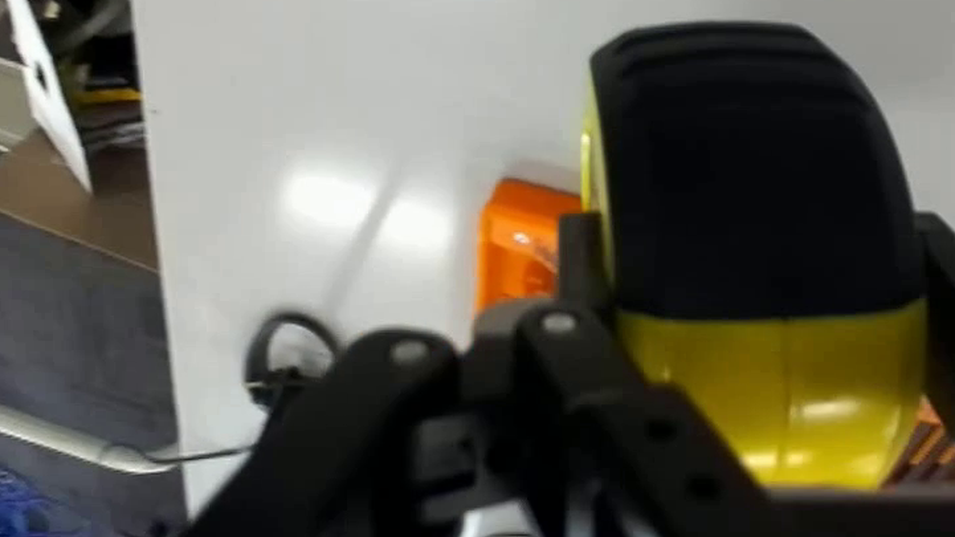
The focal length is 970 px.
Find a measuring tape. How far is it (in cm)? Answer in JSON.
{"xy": [751, 173], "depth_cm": 14.1}
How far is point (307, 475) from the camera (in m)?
0.095
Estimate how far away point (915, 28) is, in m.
0.254
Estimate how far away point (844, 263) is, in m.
0.137
